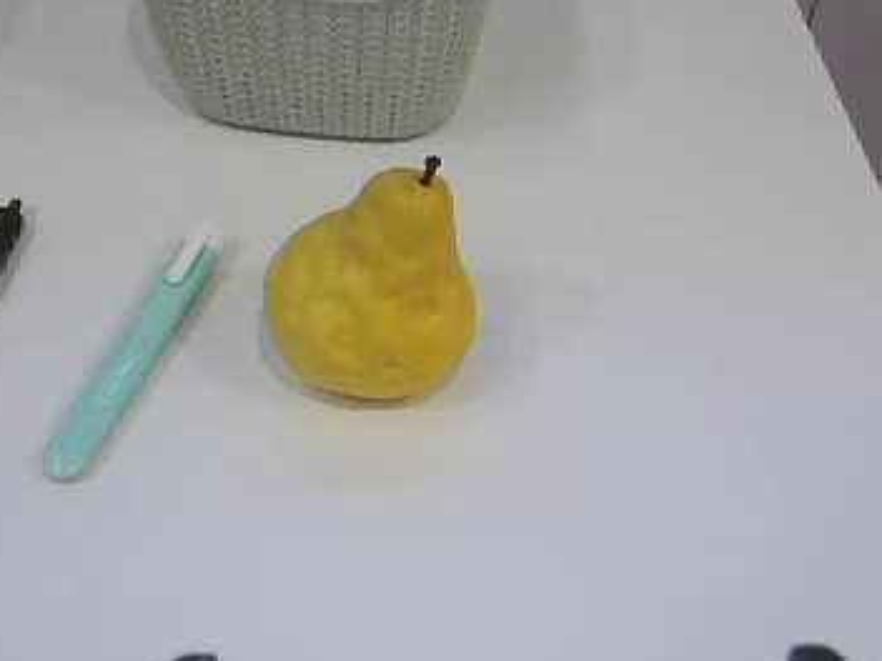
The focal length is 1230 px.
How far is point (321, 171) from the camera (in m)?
0.530
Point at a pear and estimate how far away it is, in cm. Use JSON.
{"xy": [372, 289], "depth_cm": 40.6}
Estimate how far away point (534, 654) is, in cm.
38.5
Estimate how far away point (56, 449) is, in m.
0.410
